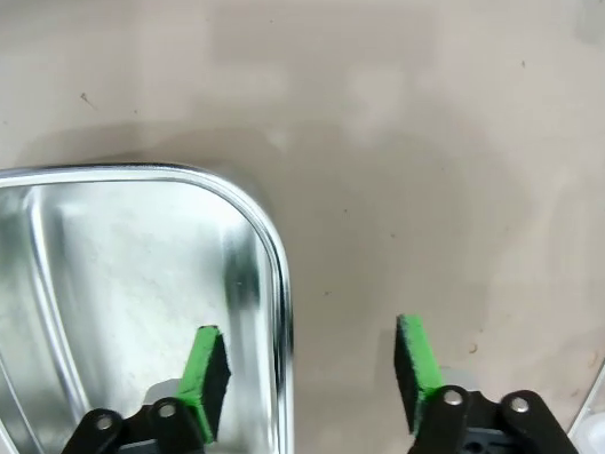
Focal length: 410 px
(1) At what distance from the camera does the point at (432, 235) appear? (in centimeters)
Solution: 15.5 cm
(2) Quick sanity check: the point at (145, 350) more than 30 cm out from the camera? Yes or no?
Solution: no
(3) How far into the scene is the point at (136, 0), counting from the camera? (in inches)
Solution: 5.1 in
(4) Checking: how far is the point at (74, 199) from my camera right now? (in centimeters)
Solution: 15.2 cm
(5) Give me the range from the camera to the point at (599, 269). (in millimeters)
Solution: 158 mm
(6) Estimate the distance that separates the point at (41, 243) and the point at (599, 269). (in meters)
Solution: 0.253 m
